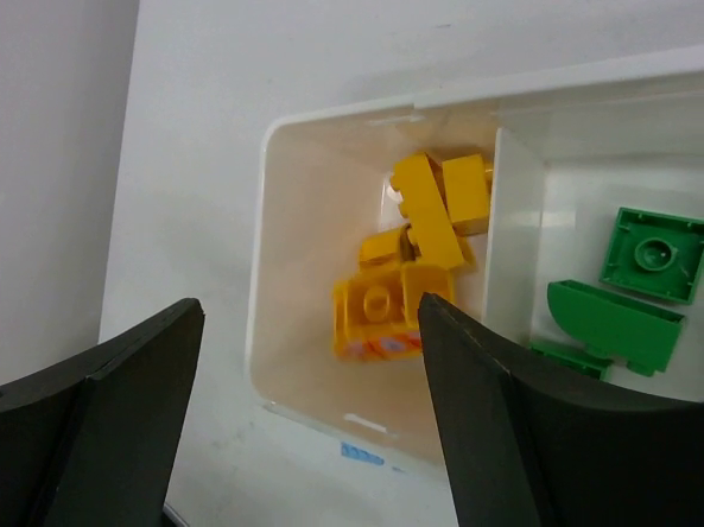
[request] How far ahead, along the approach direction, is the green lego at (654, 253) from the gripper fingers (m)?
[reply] Ignoring sideways offset, the green lego at (654, 253) is ahead of the fingertips along the approach axis by 0.032 m.
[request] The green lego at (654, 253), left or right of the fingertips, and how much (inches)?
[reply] Taken left-right from the claw, the green lego at (654, 253) is located 5.3 in to the right.
